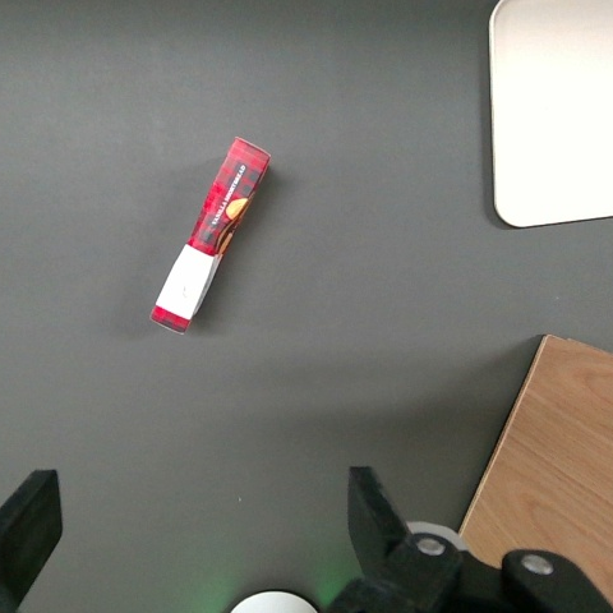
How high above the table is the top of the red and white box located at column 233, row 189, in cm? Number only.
10.6

